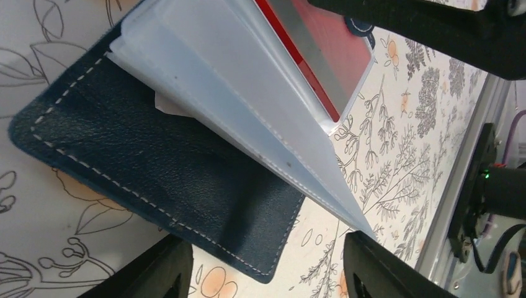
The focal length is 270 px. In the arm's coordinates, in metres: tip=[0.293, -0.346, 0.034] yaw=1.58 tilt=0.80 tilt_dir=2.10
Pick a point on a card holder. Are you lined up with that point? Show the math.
Card holder: pixel (141, 153)
Spot straight below the gripper: (242, 232)
Error right in the picture ≈ -0.037 m
Error up in the picture ≈ 0.034 m
Picture right, in the arm's axes = (cos(yaw), sin(yaw)) = (cos(1.58), sin(1.58)) = (-0.009, 1.000)
Picture up, in the arm's axes = (-sin(yaw), cos(yaw)) = (-1.000, -0.009)
Move = error right × picture right + error up × picture up = -0.037 × (-0.009, 1.000) + 0.034 × (-1.000, -0.009) = (-0.034, -0.037) m
Target = tip + move = (0.293, -0.346) + (-0.034, -0.037) = (0.259, -0.383) m
Length of the move = √((-0.034)² + (-0.037)²) = 0.050 m
Lined up (within 0.02 m)? 0.050 ≥ 0.02, so no
